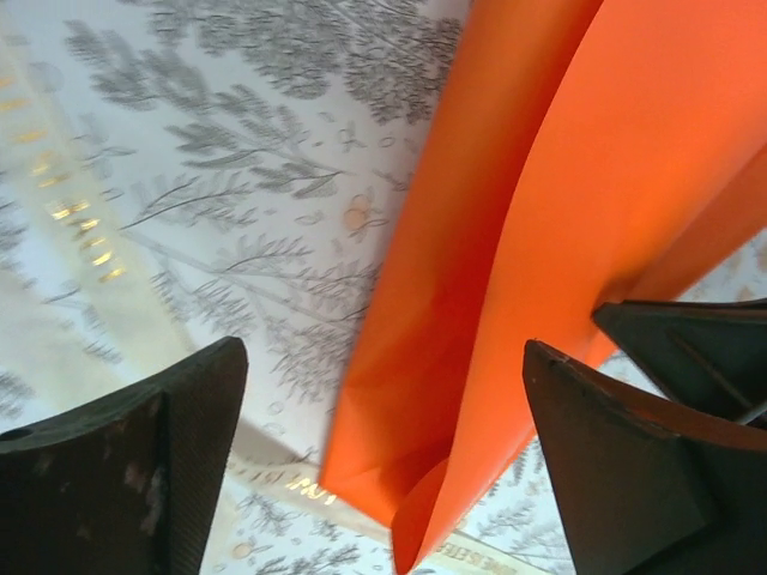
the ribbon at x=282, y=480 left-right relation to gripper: left
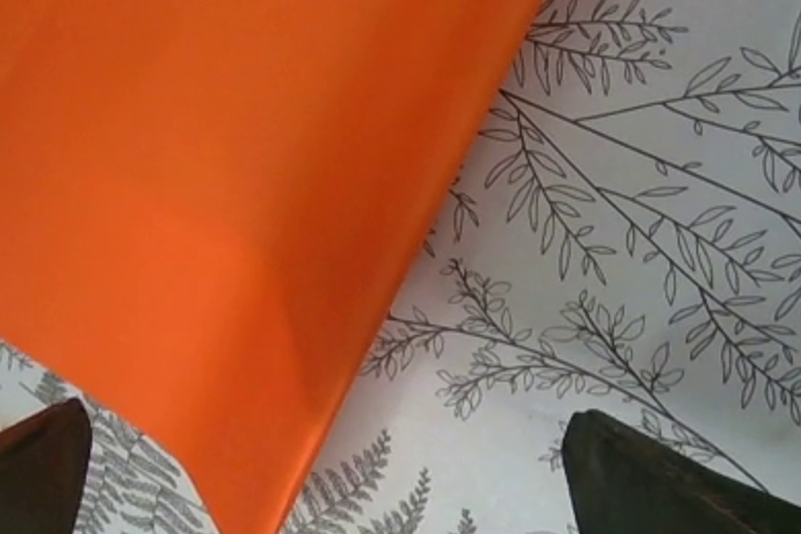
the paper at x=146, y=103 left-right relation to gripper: left
